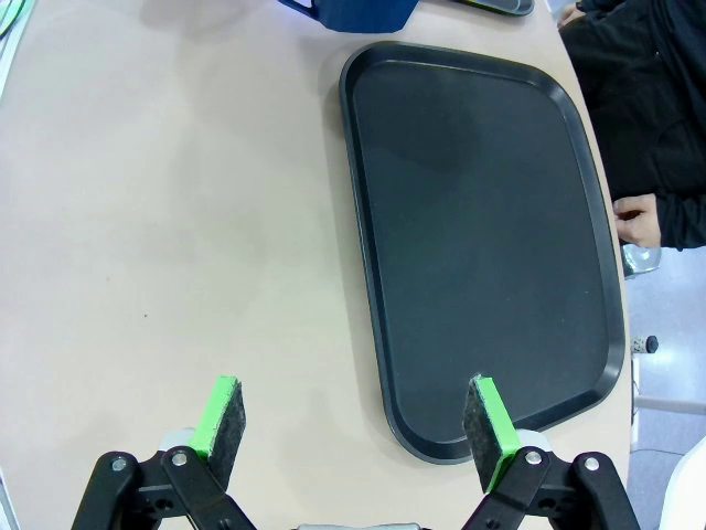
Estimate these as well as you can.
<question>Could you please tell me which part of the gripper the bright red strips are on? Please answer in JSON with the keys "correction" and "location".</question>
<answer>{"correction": "The strips are bright green, not red.", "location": "on the gripper's two fingers"}</answer>
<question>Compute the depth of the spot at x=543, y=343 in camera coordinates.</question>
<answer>32.0 cm</answer>
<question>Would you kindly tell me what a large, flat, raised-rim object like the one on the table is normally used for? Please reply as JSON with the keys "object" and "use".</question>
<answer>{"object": "tray", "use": "carrying or holding food, dishes or other items"}</answer>
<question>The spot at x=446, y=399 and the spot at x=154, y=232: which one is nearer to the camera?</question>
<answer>the spot at x=154, y=232</answer>
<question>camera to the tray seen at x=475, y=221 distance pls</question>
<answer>31.4 cm</answer>
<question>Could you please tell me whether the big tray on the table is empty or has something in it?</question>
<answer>The big tray is empty.</answer>
